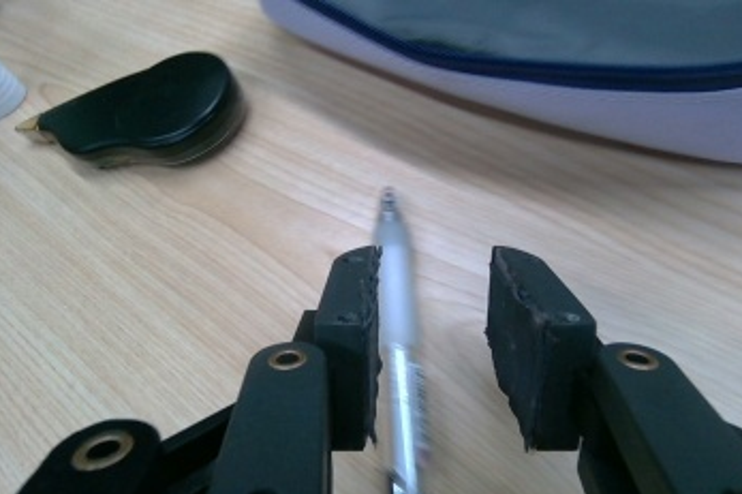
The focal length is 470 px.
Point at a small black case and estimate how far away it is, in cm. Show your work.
Location: (146, 105)
Opposite edges: (75, 155), (239, 86)
Span in pixels = √((239 − 75)² + (155 − 86)²) = 178 px
Physical span ≈ 6.7 cm
Depth = focal length × physical span / span in pixels = 470 × 6.7 / 178 = 17.7 cm
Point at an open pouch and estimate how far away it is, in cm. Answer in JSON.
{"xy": [606, 97], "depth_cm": 12.0}
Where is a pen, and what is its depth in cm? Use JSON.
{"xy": [403, 321], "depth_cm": 13.4}
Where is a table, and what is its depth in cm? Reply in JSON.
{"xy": [105, 298], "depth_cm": 15.9}
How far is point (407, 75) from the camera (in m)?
0.15
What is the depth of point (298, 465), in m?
0.05
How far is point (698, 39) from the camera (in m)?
0.16
